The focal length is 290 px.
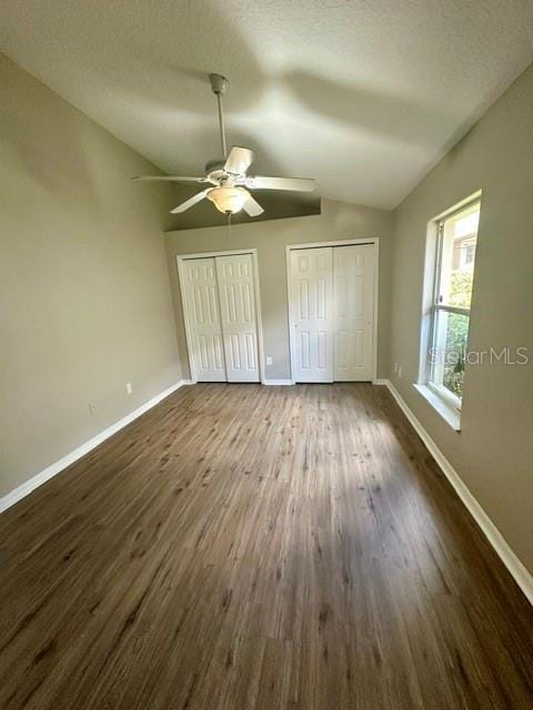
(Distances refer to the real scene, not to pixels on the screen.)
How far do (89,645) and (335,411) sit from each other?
2665 millimetres

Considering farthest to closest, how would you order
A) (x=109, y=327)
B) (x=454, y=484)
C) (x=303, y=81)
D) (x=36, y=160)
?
(x=109, y=327) → (x=36, y=160) → (x=454, y=484) → (x=303, y=81)

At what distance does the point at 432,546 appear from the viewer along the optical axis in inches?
61.4

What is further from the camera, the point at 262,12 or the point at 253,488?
the point at 253,488

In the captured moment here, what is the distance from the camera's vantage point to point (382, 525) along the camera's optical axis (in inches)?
67.7

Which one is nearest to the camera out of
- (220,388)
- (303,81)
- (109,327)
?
(303,81)

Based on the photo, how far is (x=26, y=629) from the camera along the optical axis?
50.5 inches

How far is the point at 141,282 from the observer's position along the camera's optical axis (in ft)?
11.9

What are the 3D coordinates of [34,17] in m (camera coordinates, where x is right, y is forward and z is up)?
(-1.39, 1.74, 2.03)

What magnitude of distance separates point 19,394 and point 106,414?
911mm

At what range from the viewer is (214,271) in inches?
164

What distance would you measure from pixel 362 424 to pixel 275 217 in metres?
3.20

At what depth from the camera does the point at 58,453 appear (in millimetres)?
2502

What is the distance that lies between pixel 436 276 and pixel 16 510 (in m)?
3.72

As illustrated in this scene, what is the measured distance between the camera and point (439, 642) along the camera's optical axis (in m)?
1.14

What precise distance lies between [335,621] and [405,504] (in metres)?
0.89

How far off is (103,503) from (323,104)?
119 inches

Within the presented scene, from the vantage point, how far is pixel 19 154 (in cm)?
223

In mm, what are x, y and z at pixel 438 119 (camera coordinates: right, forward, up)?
(993, 1679, 1365)

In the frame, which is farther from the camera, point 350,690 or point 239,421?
point 239,421

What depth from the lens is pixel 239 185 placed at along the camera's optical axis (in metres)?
2.08

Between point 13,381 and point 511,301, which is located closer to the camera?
point 511,301

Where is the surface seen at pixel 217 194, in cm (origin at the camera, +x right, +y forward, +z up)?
(-35, 204, 113)
